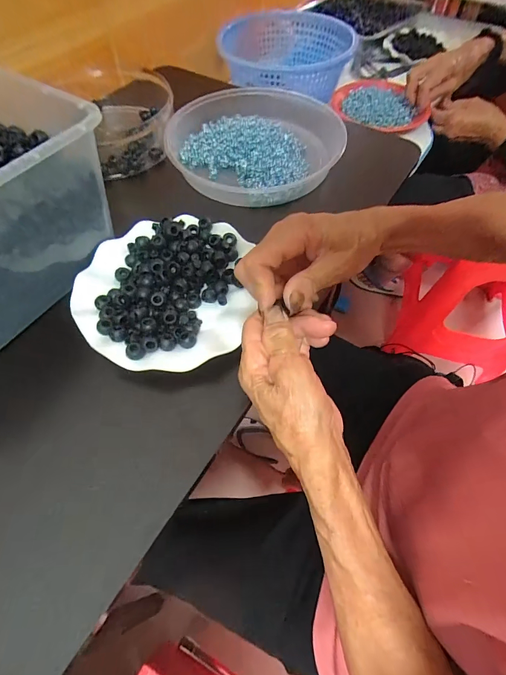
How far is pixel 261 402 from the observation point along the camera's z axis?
9.46 inches

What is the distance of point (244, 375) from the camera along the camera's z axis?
0.834 ft

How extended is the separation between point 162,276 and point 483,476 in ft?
0.975

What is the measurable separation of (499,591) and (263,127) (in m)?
0.517

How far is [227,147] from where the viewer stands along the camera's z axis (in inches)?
18.42

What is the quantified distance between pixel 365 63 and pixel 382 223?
0.742 m

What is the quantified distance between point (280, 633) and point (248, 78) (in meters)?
0.845

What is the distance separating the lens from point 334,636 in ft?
1.058

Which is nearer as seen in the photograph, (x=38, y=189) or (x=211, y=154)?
(x=38, y=189)

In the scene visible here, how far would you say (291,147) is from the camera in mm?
471

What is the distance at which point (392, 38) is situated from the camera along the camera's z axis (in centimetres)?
80.5

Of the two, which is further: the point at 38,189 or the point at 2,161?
the point at 2,161

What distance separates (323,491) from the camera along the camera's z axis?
0.228m

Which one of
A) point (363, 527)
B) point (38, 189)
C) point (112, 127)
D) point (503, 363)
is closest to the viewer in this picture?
point (363, 527)

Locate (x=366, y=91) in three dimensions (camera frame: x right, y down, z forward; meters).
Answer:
(0.222, -0.482, 0.677)

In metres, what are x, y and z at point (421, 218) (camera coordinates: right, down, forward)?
(0.147, -0.103, 0.301)

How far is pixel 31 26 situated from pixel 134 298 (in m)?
0.635

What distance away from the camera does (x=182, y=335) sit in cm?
30.6

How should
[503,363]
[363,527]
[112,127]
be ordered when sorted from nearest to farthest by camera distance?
[363,527] < [112,127] < [503,363]

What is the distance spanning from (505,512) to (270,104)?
0.574 m

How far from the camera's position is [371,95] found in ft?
2.195

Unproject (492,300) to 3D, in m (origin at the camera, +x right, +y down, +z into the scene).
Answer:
(0.867, -0.134, 1.251)

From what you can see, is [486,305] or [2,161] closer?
[2,161]
